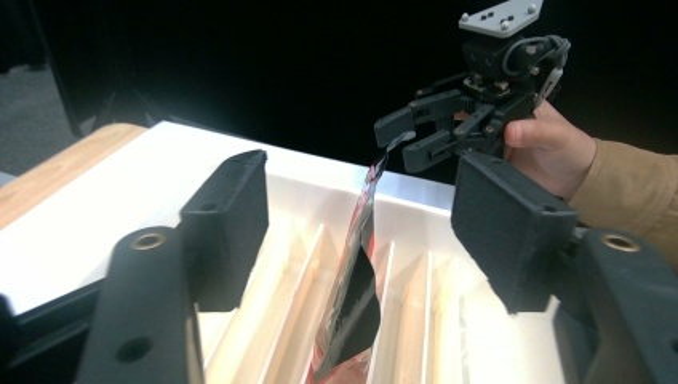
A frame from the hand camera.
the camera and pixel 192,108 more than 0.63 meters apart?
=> Yes.
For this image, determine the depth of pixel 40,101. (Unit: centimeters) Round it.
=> It's about 165 centimeters away.
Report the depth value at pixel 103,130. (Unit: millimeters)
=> It's about 449 millimeters away.
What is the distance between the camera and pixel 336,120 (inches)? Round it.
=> Maybe 41 inches.
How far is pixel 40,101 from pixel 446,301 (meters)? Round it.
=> I get 2.12 meters.
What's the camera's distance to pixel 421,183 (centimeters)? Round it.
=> Estimated at 41 centimeters.
